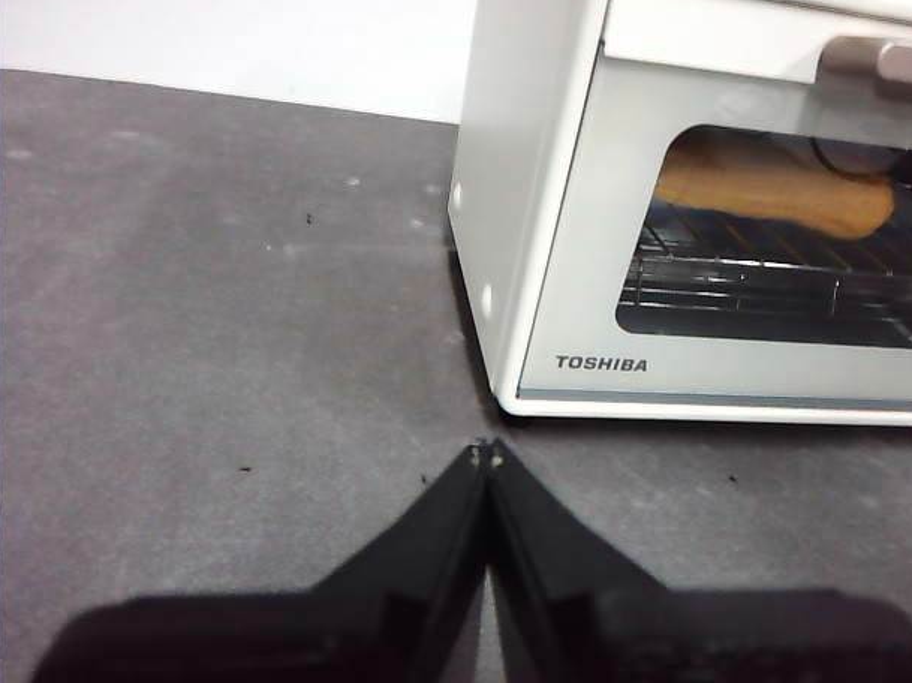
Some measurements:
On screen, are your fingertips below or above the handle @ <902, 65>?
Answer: below
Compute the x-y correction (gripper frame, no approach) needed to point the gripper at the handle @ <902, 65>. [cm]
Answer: 12.2 to the right, then 7.2 up
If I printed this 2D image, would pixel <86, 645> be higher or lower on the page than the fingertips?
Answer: lower
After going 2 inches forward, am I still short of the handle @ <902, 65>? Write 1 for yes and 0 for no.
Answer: 1
